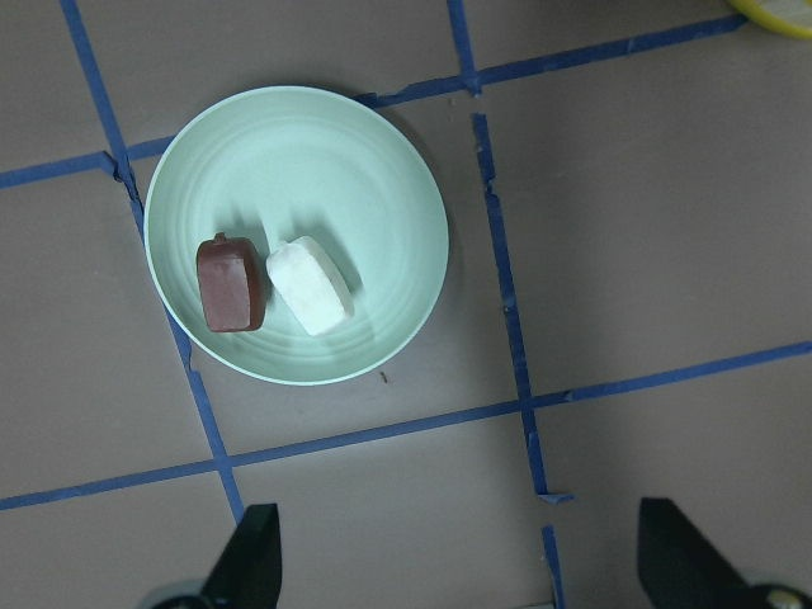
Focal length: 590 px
For a two-finger grasp, how wide is the plate at <281, 164>? ~197 millimetres.
How far does the camera sit from the plate at <281, 164>? ~394 millimetres.
